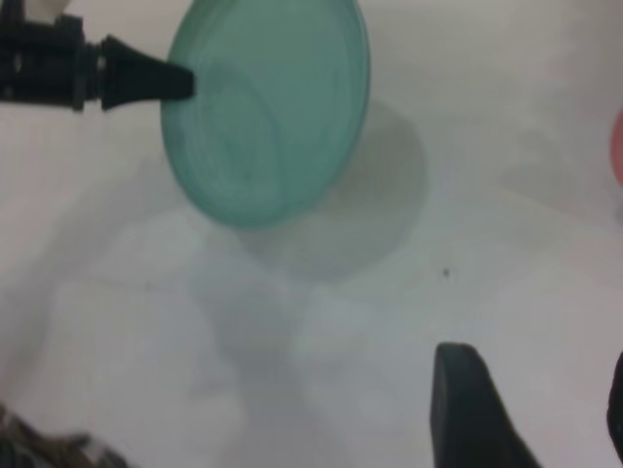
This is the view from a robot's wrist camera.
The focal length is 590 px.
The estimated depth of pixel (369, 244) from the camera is 515 mm.
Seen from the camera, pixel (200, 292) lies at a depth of 561 mm.
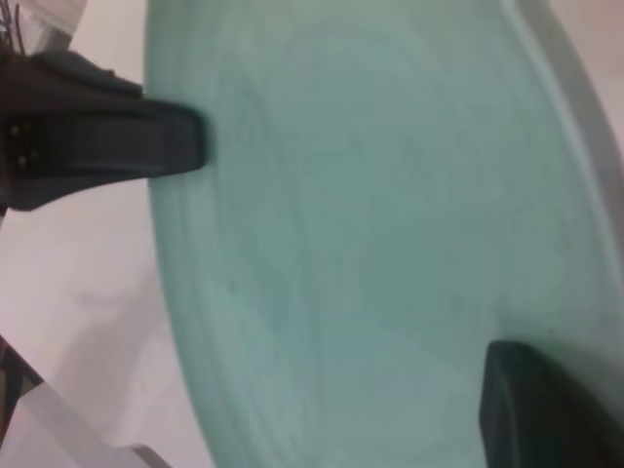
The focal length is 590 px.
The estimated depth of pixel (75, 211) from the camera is 668 mm.
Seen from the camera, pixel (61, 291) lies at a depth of 637 mm.
